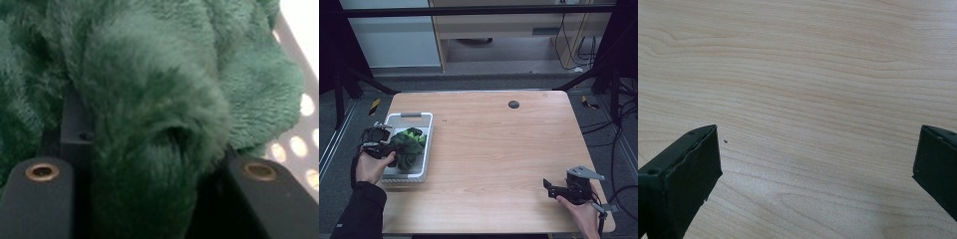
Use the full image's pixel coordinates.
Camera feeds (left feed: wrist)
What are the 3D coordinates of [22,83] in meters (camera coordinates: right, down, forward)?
(-0.039, -0.010, 0.109)

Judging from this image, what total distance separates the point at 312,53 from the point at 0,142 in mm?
113

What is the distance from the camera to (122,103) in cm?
7.1

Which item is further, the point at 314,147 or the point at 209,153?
the point at 314,147

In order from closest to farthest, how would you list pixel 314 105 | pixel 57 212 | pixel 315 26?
1. pixel 57 212
2. pixel 314 105
3. pixel 315 26

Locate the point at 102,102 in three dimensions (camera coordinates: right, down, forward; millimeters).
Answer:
(-11, -3, 76)

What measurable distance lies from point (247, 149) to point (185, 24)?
37mm

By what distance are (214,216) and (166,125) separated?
27 millimetres

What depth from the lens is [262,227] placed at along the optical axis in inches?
2.58

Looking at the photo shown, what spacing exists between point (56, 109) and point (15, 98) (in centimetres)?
1.6

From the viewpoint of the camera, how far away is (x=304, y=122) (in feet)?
0.545

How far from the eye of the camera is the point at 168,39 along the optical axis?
0.074 m

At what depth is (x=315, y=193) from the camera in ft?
0.575

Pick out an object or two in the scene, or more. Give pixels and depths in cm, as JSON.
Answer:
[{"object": "dark green plush toy", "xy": [129, 50], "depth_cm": 7.2}]

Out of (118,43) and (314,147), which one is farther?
(314,147)

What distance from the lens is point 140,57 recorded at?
0.232 ft

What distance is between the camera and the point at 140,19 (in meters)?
0.076

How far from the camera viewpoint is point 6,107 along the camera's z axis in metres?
0.109
